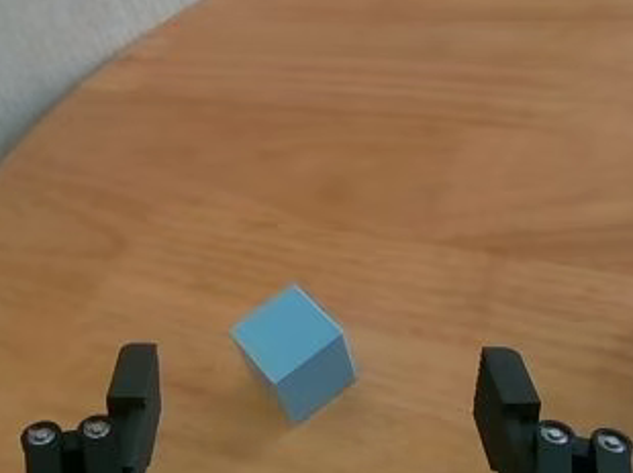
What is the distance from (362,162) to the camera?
381 millimetres

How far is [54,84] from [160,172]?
125 mm

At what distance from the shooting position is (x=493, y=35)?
0.42m

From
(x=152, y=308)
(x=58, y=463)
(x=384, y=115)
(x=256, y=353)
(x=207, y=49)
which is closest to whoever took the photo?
(x=58, y=463)

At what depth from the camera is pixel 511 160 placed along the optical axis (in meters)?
0.36

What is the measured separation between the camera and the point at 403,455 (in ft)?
0.92

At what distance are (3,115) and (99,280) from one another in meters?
0.17

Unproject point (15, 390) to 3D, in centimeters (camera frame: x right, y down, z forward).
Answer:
(-12.6, 6.4, 33.2)

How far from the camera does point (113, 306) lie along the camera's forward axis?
352mm

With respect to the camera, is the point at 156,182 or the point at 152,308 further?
the point at 156,182

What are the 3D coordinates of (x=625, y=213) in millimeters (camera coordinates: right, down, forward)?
(123, -10, 328)

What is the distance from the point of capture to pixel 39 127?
45.7cm

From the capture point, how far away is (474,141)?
0.37 m

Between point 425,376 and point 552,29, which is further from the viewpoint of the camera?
point 552,29

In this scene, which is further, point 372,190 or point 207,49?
point 207,49

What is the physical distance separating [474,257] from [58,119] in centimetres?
26.3

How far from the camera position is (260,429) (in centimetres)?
29.7

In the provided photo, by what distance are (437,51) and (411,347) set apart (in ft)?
0.60

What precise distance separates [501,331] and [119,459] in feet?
0.64

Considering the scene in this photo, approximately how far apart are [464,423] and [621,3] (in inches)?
10.01

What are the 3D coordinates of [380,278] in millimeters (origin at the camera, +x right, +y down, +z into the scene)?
(26, 17, 332)

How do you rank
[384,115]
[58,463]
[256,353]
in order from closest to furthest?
[58,463]
[256,353]
[384,115]

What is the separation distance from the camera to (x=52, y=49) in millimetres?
467
